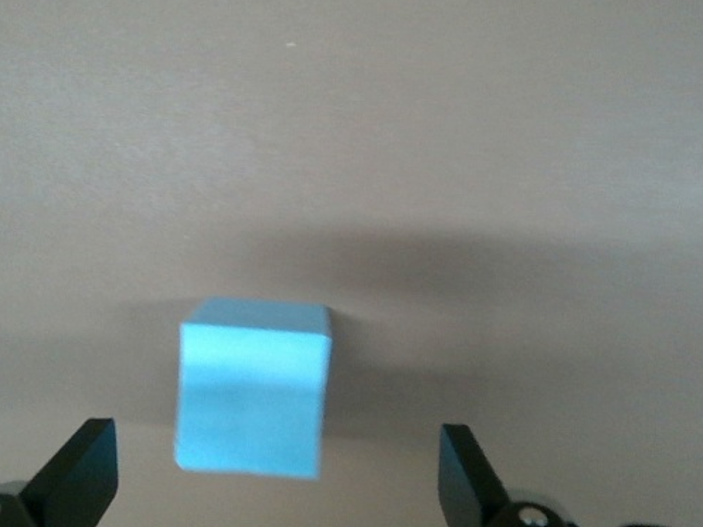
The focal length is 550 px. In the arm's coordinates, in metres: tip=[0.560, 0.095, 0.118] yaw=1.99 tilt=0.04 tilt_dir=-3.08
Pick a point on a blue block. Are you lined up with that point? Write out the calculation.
Blue block: pixel (254, 356)
Going straight down, the gripper lands at: (285, 400)
Gap right in the picture ≈ -0.012 m
Gap up in the picture ≈ 0.018 m
Picture right, in the arm's axes = (cos(yaw), sin(yaw)) = (cos(1.99), sin(1.99)) = (-0.407, 0.913)
Picture up, in the arm's axes = (-sin(yaw), cos(yaw)) = (-0.913, -0.407)
Move = gap right × picture right + gap up × picture up = -0.012 × (-0.407, 0.913) + 0.018 × (-0.913, -0.407) = (-0.012, -0.018) m
New position = tip + move = (0.560, 0.095) + (-0.012, -0.018) = (0.548, 0.077) m
Distance to move = √((-0.012)² + (-0.018)²) = 0.022 m
Lined up (within 0.02 m)? 0.022 ≥ 0.02, so no
